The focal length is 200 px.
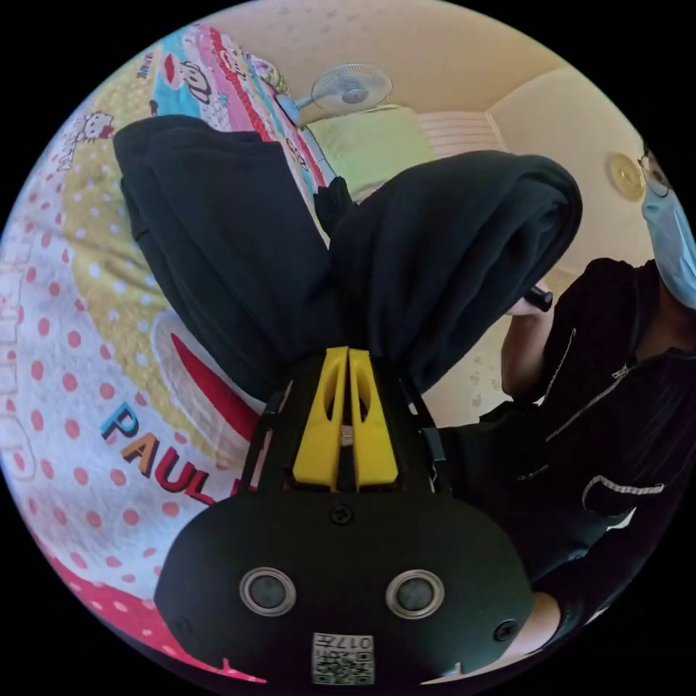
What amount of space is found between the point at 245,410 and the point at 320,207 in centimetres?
77.8

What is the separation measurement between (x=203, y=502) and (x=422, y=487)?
0.400 feet

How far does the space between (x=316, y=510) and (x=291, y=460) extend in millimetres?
22

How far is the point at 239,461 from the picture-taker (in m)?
0.12

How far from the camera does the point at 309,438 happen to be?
7.2 centimetres

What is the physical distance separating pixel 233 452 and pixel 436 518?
5.33 inches

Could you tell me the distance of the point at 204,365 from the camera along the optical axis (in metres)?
0.13

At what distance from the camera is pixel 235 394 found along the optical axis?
0.15 metres

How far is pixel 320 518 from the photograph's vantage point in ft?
0.15

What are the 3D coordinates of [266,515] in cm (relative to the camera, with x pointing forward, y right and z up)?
(4.4, -2.3, -4.4)

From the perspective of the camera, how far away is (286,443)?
69mm

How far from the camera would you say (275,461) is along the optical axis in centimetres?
6.3

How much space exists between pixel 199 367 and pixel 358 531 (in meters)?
0.14

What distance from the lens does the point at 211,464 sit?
4.10 inches

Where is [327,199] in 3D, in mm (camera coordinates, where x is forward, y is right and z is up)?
(655, -87, 605)

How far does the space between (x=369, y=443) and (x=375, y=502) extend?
24mm

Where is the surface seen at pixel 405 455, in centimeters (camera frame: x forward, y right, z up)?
(6.7, 2.0, -3.6)

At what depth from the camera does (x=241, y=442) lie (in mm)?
132
